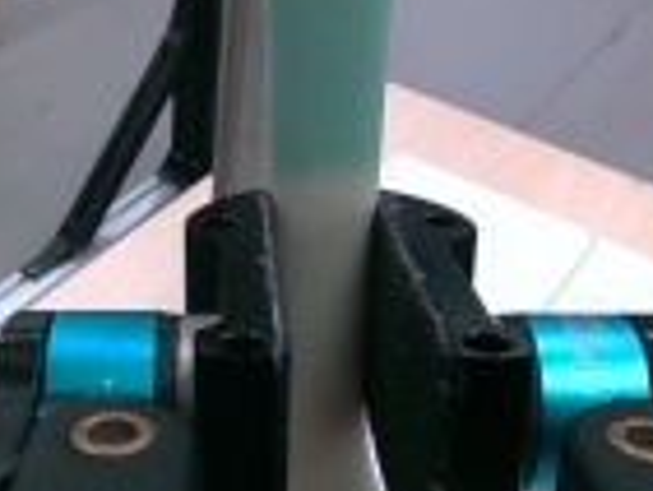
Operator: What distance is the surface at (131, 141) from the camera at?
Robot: roughly 57.4 in
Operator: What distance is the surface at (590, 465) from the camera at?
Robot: roughly 2.7 in
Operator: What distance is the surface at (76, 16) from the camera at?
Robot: roughly 81.6 in
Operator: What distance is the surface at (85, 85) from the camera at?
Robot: roughly 73.2 in
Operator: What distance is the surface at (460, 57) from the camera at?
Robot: roughly 85.1 in
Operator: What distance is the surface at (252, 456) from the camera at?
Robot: roughly 3.1 in
